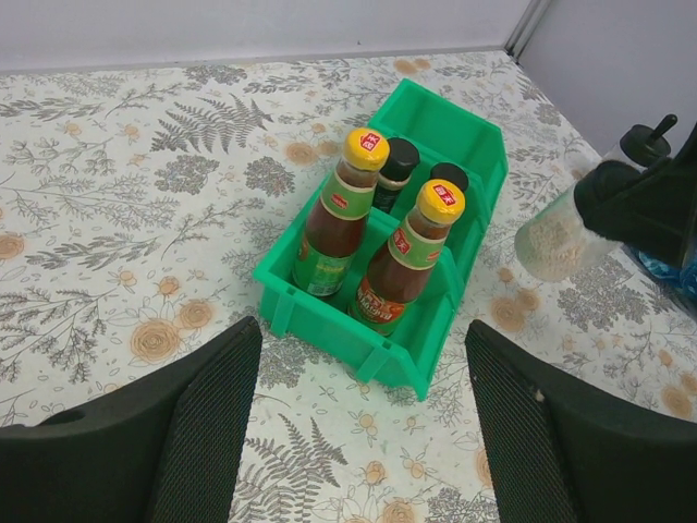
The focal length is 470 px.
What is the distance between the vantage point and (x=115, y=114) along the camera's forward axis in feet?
1.80

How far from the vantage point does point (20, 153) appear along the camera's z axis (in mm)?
487

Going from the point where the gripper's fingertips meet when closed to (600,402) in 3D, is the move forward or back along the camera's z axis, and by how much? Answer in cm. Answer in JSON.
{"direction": "back", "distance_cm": 6.8}

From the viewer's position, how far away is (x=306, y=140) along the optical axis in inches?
23.79

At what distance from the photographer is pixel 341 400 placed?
1.386ft

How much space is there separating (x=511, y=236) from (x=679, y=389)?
264mm

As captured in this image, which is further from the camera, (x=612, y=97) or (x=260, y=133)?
(x=612, y=97)

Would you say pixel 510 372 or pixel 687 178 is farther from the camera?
pixel 687 178

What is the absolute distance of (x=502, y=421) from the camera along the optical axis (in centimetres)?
10.8

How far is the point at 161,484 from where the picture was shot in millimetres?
79

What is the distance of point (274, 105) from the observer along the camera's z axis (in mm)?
627

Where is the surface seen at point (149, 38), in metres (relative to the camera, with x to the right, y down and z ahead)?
(-0.249, -0.280, 0.600)

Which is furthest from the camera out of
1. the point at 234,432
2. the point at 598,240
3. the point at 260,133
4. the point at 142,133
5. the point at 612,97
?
the point at 612,97

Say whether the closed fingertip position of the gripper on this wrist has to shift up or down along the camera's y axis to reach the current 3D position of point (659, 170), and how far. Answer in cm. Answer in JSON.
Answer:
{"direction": "up", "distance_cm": 8.0}

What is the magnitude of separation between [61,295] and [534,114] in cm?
72.7

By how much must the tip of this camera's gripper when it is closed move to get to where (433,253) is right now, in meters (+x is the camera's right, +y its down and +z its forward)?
(0.060, -0.026, 0.205)

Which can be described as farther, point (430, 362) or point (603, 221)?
point (430, 362)

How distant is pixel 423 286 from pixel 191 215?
25.9cm

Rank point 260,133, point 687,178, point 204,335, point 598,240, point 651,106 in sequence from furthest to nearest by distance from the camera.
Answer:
point 651,106
point 260,133
point 204,335
point 598,240
point 687,178

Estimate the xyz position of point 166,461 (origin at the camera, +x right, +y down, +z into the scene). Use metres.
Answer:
(-0.031, 0.034, 0.081)

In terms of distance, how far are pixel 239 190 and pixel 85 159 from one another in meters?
0.16

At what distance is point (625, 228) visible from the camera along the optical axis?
324mm

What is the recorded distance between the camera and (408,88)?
23.36 inches

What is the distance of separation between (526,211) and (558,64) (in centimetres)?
41.0

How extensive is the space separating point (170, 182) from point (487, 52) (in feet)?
2.12

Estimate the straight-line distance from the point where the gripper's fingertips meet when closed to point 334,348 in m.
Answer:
0.29

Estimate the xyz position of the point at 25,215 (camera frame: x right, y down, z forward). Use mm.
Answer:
(-301, -43, 449)
